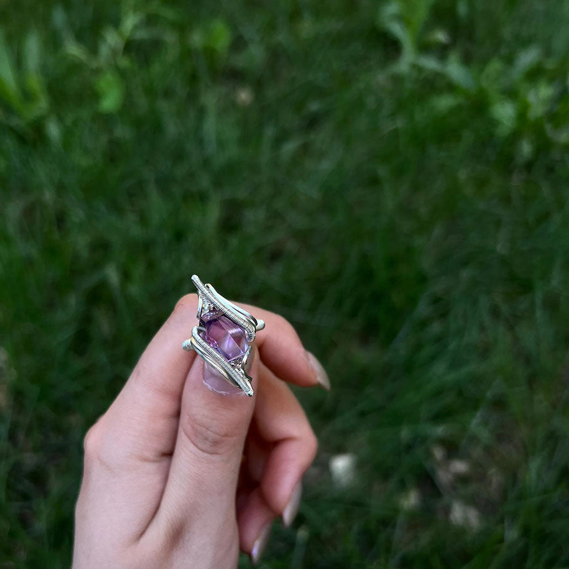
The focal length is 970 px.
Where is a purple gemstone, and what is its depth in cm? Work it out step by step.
Pixel: (225, 336)
Edge pixels: (204, 314), (243, 354)
Span in pixels = √((243 − 204)² + (354 − 314)²) = 56 px
True span ≈ 1.3 cm
Depth = focal length × true span / span in pixels = 970 × 1.3 / 56 = 22.5 cm
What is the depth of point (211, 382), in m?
0.230
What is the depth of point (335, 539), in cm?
31.1
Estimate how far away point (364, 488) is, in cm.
31.8
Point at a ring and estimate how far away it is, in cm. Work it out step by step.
Pixel: (223, 340)
Edge pixels: (195, 275), (232, 393)
Span in pixels = √((232 − 195)² + (393 − 275)²) = 124 px
True span ≈ 2.8 cm
Depth = focal length × true span / span in pixels = 970 × 2.8 / 124 = 21.9 cm
